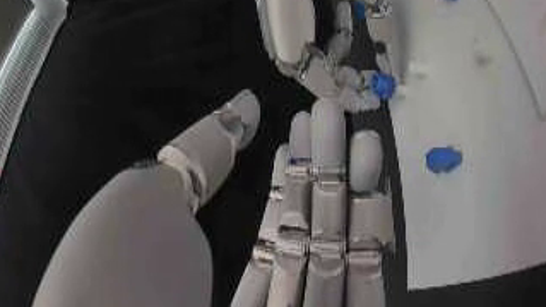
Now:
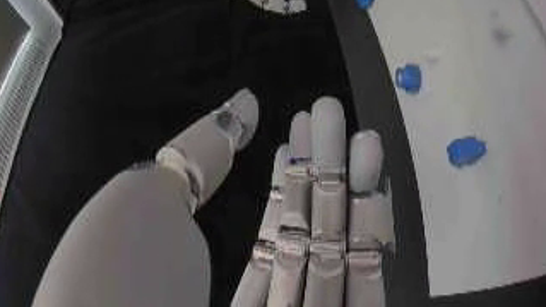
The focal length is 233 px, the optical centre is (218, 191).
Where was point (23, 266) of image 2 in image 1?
[18, 244]
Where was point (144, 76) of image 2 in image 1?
[147, 63]
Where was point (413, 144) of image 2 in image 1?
[398, 151]
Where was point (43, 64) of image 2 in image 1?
[46, 42]
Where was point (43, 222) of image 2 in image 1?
[40, 200]
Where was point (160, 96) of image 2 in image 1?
[161, 84]
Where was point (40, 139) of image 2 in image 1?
[39, 119]
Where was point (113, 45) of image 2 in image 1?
[117, 30]
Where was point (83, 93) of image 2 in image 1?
[84, 75]
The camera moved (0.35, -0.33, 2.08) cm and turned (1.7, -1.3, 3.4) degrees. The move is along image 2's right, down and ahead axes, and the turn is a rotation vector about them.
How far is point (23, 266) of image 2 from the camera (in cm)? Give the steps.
Match in image 1: (18, 244)
Lens distortion: too large to triangulate
Depth by eye ≈ 86.9 cm
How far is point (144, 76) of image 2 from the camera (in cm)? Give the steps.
Match in image 1: (147, 63)
Lens distortion: too large to triangulate
Depth by eye ≈ 91.9 cm
